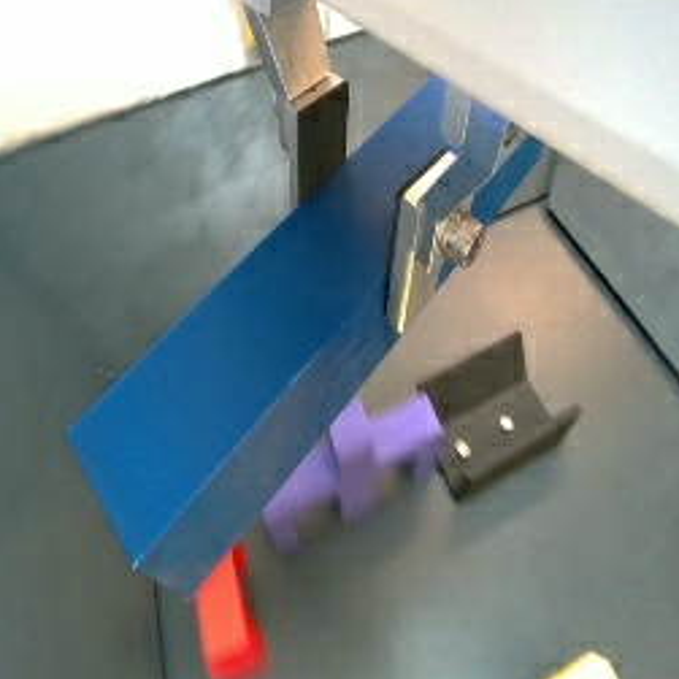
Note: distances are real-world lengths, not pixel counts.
The distance separating point x=512, y=244 and point x=585, y=263 is roughly 88 mm.
Straight-line distance, point x=385, y=363 to point x=204, y=401: 353 mm.
In camera coordinates, point x=204, y=401 has a depth of 129 mm.
A straight line from point x=361, y=466 to point x=461, y=620 would be 133 mm long.
The distance between the lens and point x=20, y=79 is 493 mm.
Of point x=385, y=363 and point x=461, y=620, the one farther from the camera is point x=385, y=363.
From the lens, point x=361, y=466 is about 335 mm away.
